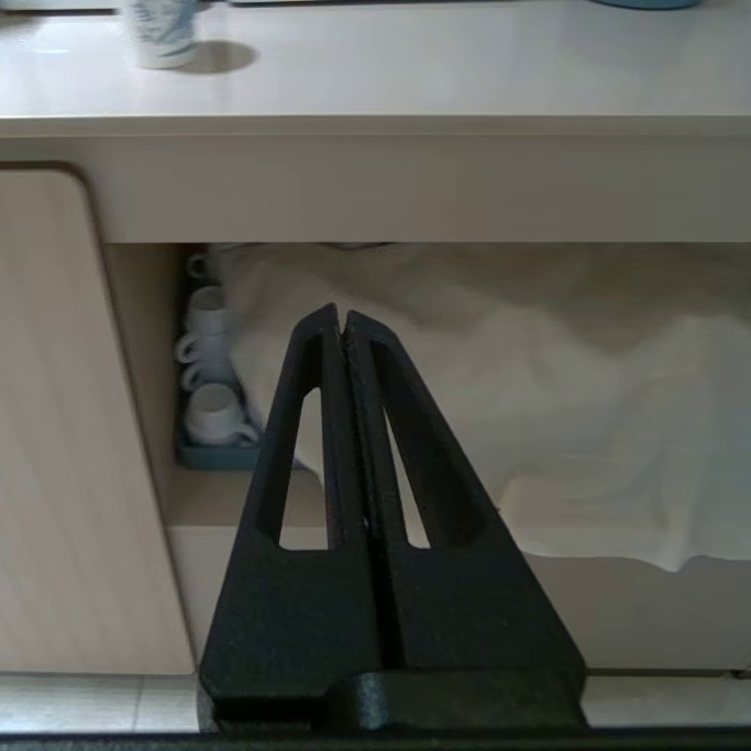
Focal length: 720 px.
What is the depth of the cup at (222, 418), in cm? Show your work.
Actual span: about 7.2 cm
Opposite edges: (222, 385), (222, 445)
Span in the image = 445 - 385 = 60 px
Depth = focal length * actual span / span in the image = 720 * 7.2 / 60 = 86.4 cm
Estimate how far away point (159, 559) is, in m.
0.83
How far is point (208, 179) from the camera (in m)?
0.52
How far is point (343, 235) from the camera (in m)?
0.55
